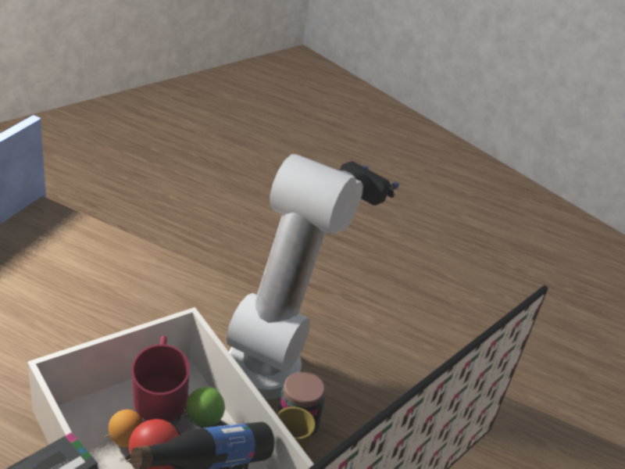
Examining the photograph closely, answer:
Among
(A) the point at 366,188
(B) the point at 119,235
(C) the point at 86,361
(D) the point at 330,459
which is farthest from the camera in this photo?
(B) the point at 119,235

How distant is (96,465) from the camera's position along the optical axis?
3.277 feet

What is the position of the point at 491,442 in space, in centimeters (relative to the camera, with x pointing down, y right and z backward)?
(37.3, 32.0, -148.0)

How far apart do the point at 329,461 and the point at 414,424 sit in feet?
0.643

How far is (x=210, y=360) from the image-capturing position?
1457 mm

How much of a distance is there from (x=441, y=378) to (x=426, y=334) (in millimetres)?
1864

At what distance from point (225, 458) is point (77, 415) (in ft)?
1.076

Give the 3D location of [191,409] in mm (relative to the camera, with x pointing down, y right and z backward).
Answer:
(275, -190, -1298)

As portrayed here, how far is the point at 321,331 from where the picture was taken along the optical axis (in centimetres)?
165.1

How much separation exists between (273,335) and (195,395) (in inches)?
7.27

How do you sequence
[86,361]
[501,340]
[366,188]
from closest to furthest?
[501,340] < [86,361] < [366,188]

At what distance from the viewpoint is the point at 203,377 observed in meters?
1.505

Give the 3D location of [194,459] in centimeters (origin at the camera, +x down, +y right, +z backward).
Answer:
(32.1, -16.8, -117.9)

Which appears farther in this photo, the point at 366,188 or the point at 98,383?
the point at 366,188

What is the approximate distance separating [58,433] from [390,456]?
0.526 m

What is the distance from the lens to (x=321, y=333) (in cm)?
164.5

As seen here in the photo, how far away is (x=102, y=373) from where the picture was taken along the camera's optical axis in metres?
1.428

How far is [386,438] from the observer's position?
101.7 cm

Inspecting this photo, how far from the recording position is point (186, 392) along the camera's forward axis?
1.330m

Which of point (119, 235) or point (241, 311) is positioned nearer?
point (241, 311)

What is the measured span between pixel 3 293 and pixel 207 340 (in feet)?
1.499

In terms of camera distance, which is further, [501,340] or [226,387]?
[226,387]

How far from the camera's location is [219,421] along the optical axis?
135.7 centimetres
